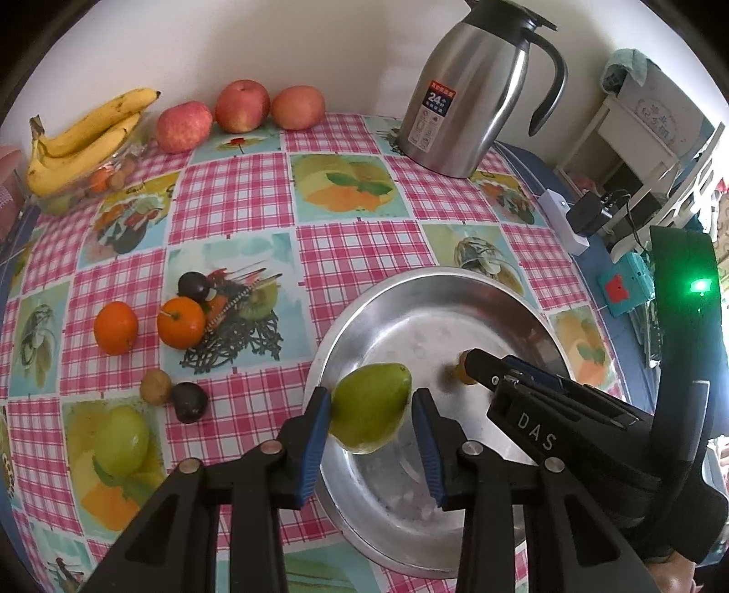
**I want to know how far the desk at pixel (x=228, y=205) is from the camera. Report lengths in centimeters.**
About 22.9 cm.

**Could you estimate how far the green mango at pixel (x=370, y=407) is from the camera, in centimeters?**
11.6 cm from the camera.

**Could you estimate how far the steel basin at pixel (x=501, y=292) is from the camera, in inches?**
Looks like 8.9 in.

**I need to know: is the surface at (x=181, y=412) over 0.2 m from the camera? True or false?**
false

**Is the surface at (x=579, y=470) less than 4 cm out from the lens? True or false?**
false

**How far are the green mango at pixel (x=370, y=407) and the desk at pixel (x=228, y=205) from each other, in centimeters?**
Around 23.1 cm.

